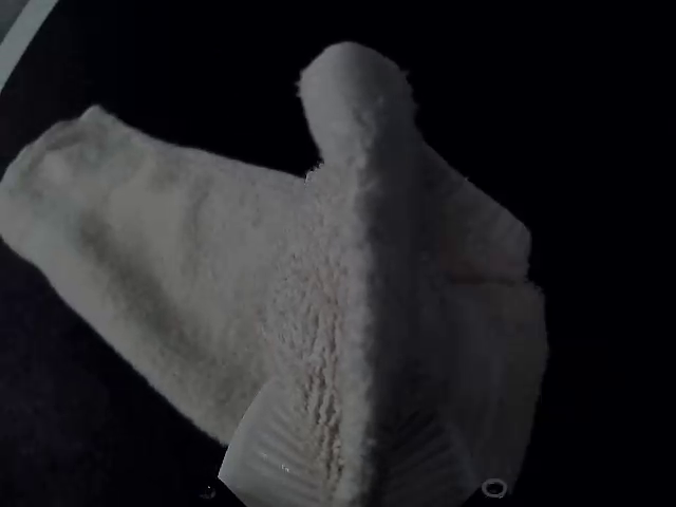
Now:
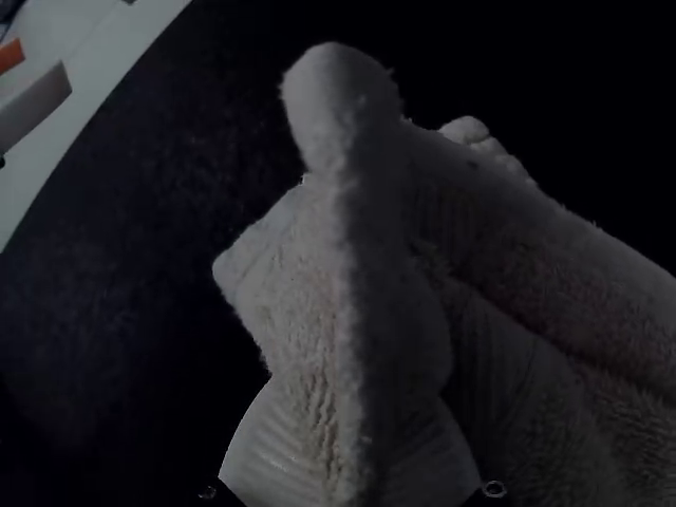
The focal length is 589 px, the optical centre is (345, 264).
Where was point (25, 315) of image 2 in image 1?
out of view
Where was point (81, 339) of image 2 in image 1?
out of view
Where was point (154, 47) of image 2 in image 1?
out of view
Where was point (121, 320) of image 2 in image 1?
out of view
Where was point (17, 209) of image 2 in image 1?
out of view
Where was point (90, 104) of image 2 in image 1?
out of view
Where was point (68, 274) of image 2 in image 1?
out of view
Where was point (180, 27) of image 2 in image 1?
out of view
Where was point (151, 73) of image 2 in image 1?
out of view
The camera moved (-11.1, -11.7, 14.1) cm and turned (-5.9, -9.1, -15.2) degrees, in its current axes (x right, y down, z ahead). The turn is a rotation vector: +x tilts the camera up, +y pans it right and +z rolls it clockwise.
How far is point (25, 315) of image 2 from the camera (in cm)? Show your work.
Same point in image 1: out of view, so can't triangulate
Estimated depth: about 33.1 cm
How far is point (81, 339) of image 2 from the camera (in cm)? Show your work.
Same point in image 1: out of view, so can't triangulate
Estimated depth: about 28.4 cm
